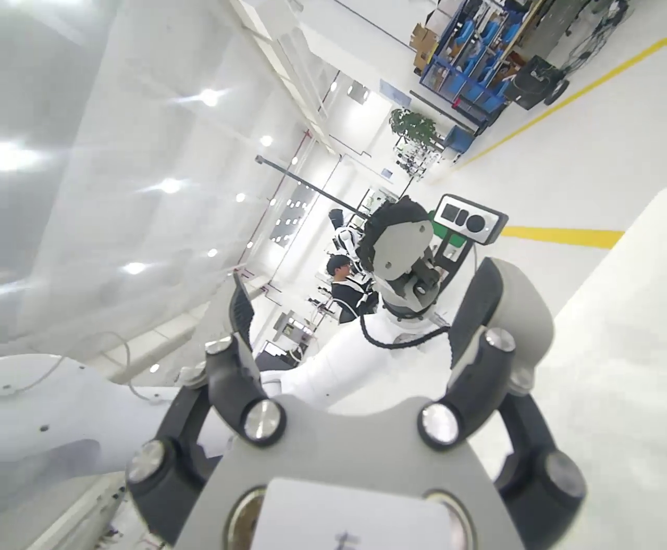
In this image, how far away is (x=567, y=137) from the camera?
187.1cm

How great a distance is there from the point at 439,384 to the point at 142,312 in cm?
599.2

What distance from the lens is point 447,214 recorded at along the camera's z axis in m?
0.267

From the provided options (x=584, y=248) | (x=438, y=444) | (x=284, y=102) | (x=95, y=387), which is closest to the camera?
(x=438, y=444)

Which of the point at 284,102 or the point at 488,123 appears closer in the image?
the point at 488,123

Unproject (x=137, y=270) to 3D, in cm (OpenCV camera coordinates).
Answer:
(-395.8, 24.0, 424.7)

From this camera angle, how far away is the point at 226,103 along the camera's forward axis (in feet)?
13.923

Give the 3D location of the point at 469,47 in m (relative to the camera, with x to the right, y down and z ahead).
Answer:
(1.767, -3.207, 3.548)

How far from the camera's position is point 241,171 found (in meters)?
5.315

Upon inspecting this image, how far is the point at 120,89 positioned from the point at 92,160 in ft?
3.042

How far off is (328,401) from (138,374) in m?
6.643

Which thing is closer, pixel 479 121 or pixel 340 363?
pixel 340 363

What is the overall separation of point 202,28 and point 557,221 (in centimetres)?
502.8

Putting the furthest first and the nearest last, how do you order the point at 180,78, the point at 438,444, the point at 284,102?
the point at 284,102 → the point at 180,78 → the point at 438,444

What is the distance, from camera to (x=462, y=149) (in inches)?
180.12

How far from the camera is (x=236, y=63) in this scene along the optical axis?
4.065 metres

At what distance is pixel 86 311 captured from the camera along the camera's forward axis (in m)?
3.799

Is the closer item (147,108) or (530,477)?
(530,477)

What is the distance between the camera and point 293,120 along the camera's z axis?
6161 mm

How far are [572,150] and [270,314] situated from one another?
6.973 metres

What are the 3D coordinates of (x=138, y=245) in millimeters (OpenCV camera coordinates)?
(-3753, -208, 4056)

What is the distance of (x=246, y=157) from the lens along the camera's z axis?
5261 millimetres

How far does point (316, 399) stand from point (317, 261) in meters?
6.700
